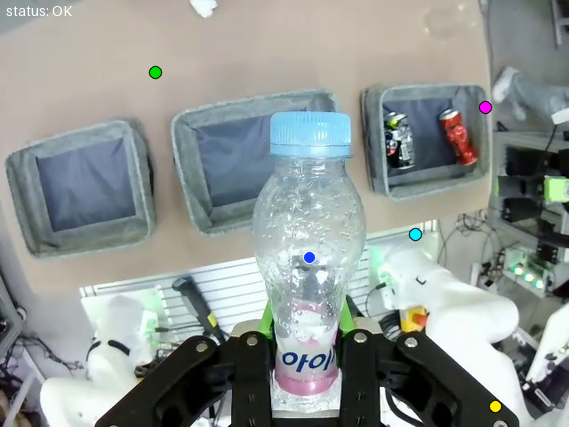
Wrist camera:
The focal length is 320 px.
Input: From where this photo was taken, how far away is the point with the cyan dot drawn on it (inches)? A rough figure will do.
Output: 36
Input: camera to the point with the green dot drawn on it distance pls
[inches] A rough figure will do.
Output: 20
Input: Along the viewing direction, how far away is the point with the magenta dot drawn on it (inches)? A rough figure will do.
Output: 23
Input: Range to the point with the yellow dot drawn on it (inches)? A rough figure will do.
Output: 3
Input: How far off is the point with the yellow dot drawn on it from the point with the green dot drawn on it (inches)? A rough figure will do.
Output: 25
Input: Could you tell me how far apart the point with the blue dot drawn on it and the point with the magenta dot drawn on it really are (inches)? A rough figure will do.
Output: 28
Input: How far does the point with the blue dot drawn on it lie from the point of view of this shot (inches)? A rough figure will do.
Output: 4
